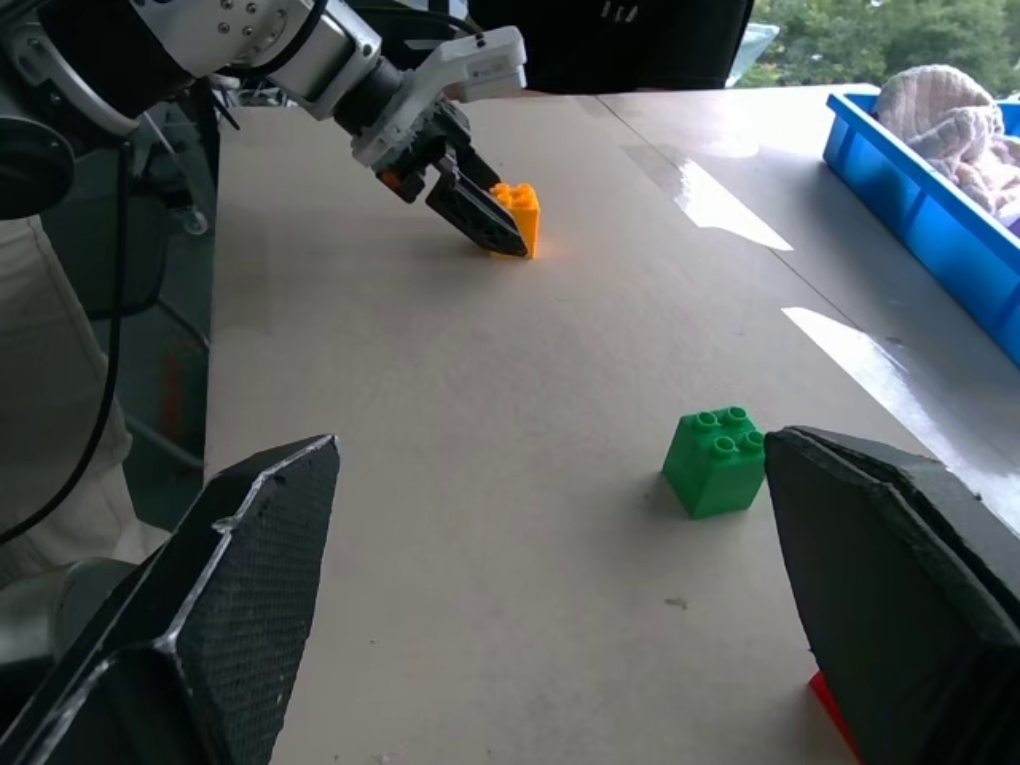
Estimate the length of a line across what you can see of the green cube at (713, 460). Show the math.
Physical size ≈ 4.8 cm
Endpoints: (705, 412), (723, 514)
Size in the image = √((723 - 705)² + (514 - 412)²) = 104 px
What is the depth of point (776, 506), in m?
0.098
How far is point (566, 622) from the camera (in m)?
0.241
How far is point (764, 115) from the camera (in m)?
0.675
